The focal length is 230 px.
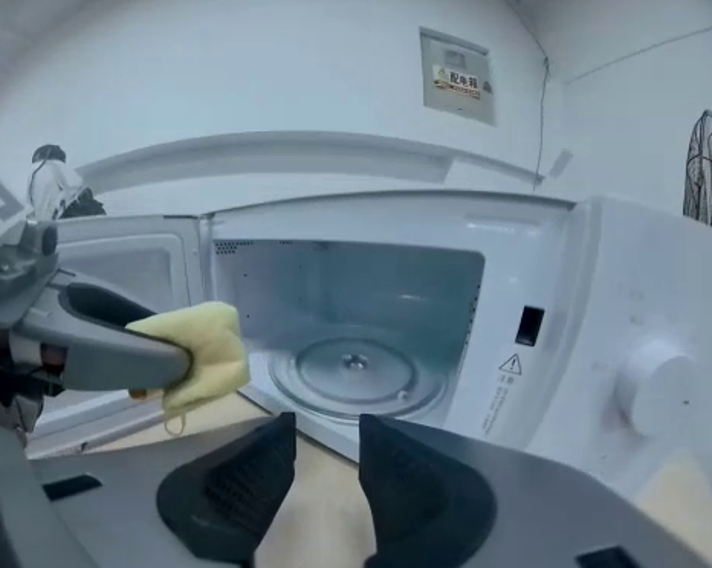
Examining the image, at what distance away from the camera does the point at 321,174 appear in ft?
3.72

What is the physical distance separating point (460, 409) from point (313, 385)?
0.19 m

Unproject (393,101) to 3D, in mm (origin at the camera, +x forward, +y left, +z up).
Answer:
(985, -204, 895)

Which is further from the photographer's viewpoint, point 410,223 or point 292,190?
point 292,190

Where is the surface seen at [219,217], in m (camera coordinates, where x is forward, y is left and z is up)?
(0.237, 0.158, 0.081)

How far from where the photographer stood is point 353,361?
34.6 cm

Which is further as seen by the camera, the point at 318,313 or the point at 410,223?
the point at 318,313

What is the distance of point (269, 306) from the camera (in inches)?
14.40

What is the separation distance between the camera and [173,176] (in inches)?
38.46

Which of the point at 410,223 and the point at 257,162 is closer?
the point at 410,223

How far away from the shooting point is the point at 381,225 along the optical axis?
0.15 meters

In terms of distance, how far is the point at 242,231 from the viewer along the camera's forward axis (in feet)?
0.73

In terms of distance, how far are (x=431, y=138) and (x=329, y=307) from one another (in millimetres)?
1063

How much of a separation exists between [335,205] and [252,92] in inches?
47.15

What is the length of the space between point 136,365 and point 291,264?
322 mm

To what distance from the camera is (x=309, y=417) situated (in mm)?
224

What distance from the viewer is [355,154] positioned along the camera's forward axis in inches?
44.88

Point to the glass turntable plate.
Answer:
[353, 371]
